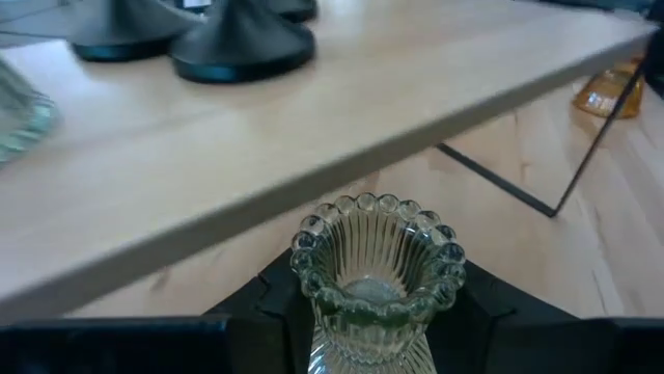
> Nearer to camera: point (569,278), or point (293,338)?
point (293,338)
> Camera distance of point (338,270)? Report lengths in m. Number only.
0.105
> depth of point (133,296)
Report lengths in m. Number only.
0.236
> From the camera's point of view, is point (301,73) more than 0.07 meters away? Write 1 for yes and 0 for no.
1
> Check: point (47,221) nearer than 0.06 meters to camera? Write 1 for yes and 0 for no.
0
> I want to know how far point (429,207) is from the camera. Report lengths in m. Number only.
0.308
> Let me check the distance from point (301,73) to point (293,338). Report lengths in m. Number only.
0.132
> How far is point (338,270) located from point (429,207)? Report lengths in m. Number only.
0.220
